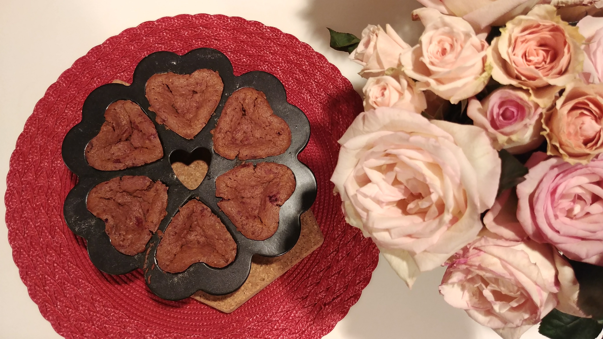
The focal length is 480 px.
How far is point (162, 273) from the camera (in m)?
0.442
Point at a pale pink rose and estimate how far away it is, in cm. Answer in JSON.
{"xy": [415, 186], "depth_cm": 30.2}
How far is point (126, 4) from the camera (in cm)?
56.1
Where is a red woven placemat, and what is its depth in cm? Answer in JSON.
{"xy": [128, 292], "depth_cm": 51.0}
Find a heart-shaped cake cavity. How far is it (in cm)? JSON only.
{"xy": [129, 210], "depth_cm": 46.4}
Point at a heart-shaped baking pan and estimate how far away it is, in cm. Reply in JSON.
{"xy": [174, 186], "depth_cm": 46.7}
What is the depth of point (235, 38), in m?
0.547
